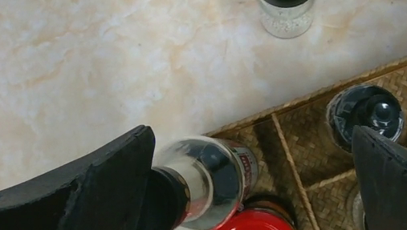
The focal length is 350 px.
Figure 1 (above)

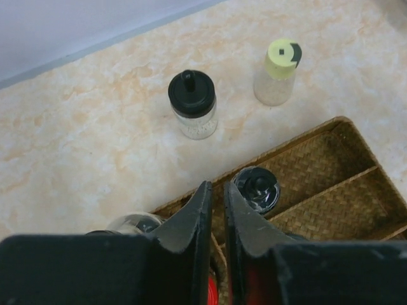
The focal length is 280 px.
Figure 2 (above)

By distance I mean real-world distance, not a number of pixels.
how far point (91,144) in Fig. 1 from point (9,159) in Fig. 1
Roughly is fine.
Just about 4 inches.
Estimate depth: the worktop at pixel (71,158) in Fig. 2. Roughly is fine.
Depth: 18 inches.
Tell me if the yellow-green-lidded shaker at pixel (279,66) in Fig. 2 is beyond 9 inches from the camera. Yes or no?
yes
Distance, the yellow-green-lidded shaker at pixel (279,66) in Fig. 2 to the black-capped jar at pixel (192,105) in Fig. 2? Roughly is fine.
It's about 5 inches.
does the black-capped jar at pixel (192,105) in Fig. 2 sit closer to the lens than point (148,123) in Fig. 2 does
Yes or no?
yes
